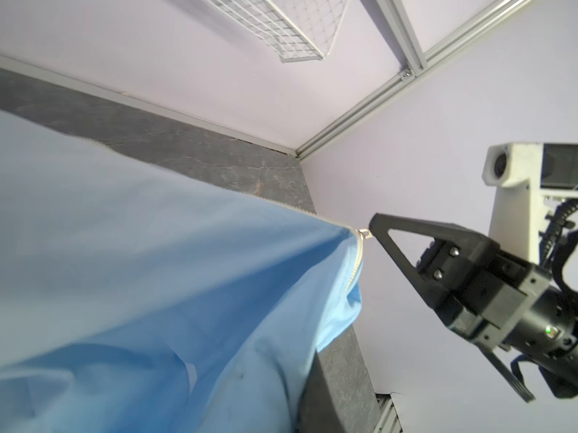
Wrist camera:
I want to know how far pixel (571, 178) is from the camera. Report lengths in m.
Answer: 0.172 m.
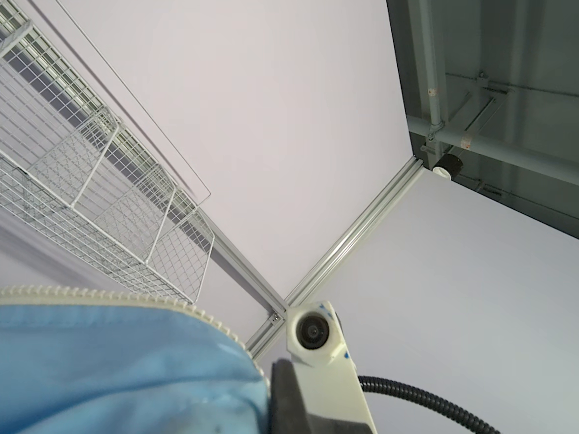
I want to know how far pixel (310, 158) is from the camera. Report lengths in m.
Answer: 0.709 m.
